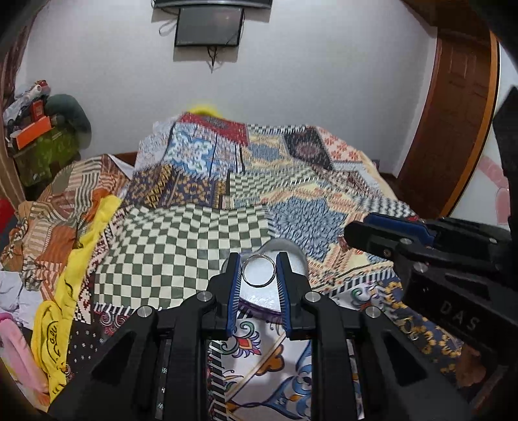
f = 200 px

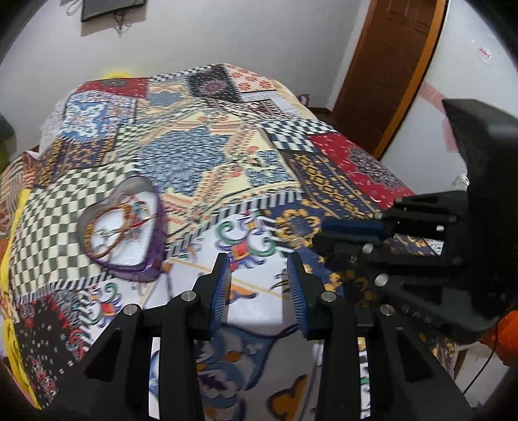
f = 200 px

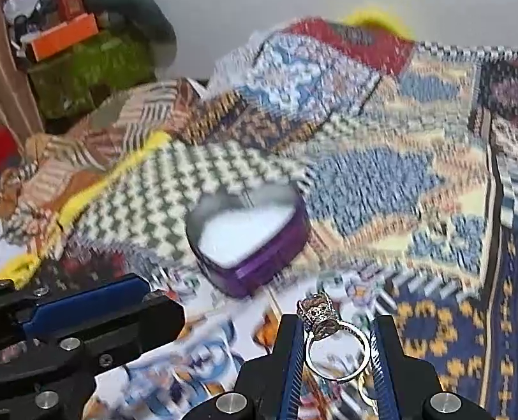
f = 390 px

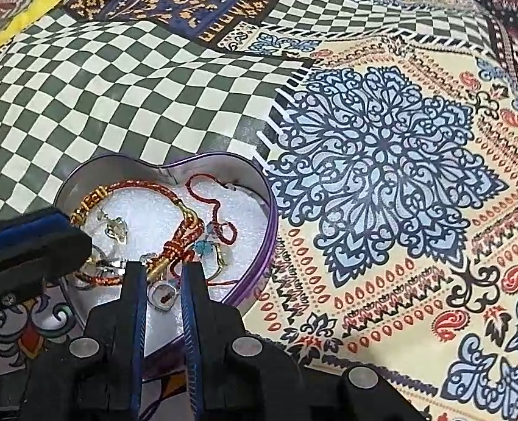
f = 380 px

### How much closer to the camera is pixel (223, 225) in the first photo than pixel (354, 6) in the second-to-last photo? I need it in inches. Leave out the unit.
40.1

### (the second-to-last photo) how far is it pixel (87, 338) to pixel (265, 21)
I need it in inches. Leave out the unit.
62.9

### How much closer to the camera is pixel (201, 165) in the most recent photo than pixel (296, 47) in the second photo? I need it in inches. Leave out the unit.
42.2

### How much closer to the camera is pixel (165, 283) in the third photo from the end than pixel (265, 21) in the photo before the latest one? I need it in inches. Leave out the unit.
53.0

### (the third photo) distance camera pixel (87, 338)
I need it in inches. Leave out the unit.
4.8

